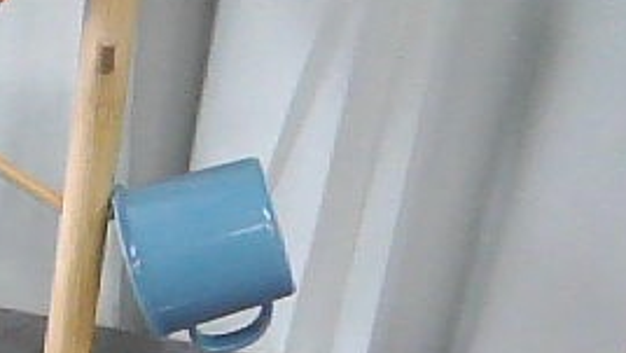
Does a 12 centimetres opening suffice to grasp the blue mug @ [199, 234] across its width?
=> Yes
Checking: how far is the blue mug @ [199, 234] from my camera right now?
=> Around 0.490 metres
